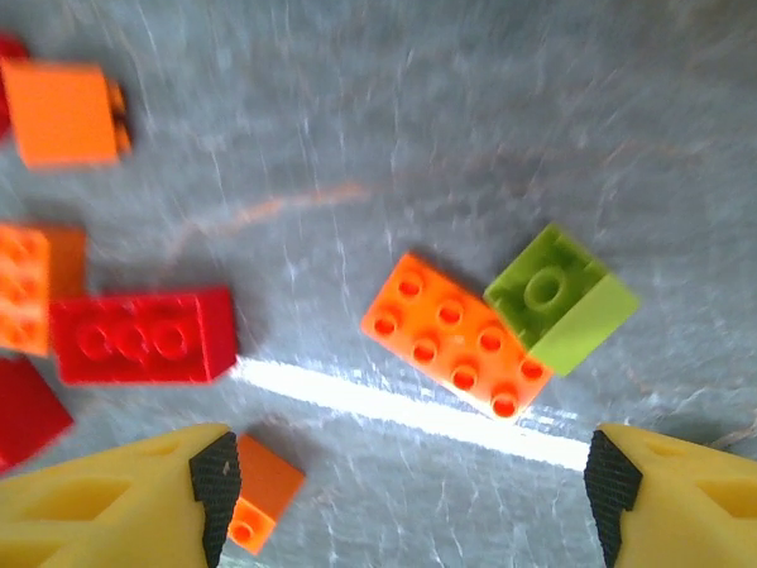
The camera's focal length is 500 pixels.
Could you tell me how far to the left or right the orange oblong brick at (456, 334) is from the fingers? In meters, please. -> 0.016 meters right.
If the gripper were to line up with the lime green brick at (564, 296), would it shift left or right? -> Right.
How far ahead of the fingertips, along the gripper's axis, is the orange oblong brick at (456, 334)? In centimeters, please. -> 7.1 centimeters.
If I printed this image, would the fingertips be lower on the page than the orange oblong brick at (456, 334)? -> Yes.
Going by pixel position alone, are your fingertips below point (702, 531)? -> No.
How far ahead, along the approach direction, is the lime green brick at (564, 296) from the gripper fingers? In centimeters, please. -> 5.4 centimeters.
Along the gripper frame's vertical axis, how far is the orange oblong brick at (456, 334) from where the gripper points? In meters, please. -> 0.023 meters down.
